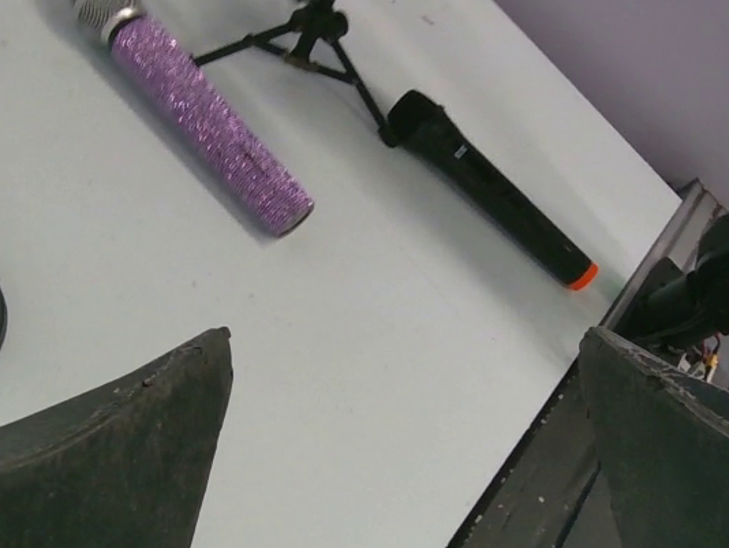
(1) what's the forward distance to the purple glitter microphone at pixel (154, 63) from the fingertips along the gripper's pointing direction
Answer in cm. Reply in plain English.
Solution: The approach-axis offset between the TCP and the purple glitter microphone at pixel (154, 63) is 29.5 centimeters.
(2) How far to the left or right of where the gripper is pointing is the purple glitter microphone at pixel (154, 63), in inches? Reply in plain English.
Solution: The off-center distance of the purple glitter microphone at pixel (154, 63) from the gripper centerline is 7.1 inches left.
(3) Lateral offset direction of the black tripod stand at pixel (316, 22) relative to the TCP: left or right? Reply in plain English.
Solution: With the gripper as reference, the black tripod stand at pixel (316, 22) sits to the left.
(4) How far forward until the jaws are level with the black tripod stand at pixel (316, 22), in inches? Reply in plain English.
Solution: Along the tool axis, the black tripod stand at pixel (316, 22) sits beyond the tool tip by 15.0 inches.
